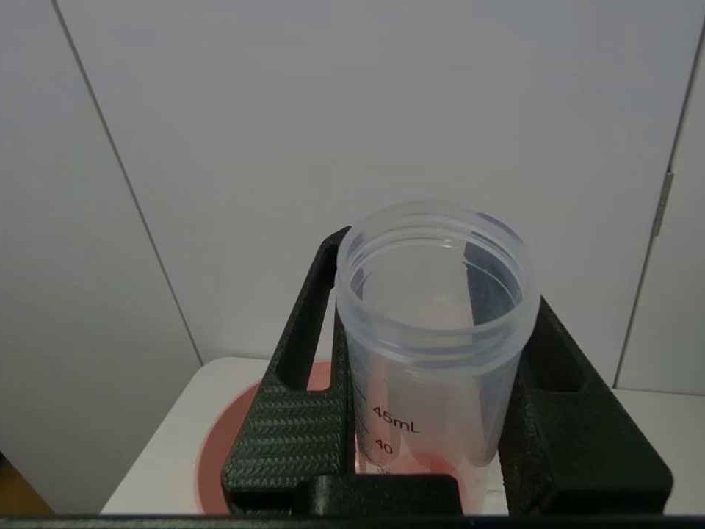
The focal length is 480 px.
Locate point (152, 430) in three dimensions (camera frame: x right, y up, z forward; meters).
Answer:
(-0.249, -0.207, 0.602)

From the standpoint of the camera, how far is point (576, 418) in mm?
71

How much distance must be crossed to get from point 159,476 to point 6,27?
13.82 inches

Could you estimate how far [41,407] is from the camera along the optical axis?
0.620 m

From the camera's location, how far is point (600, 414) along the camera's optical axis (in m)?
0.071

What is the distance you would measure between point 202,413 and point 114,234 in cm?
17.7

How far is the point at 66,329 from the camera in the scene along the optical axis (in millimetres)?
517

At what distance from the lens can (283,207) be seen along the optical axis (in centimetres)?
37.1

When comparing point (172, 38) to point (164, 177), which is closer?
point (172, 38)

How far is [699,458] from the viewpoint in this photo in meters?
0.332

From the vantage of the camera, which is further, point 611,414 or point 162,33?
point 162,33

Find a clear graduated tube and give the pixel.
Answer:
(434, 345)

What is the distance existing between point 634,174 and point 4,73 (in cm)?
44.7

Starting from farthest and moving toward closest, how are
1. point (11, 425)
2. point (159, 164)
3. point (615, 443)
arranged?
point (11, 425) > point (159, 164) > point (615, 443)

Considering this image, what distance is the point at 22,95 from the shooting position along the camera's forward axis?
1.193 ft

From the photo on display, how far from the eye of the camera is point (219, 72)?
0.322 m

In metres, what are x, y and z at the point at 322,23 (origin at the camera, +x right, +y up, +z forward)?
(-0.018, 0.147, 0.289)

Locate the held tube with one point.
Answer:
(429,397)

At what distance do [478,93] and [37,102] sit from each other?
32.5cm
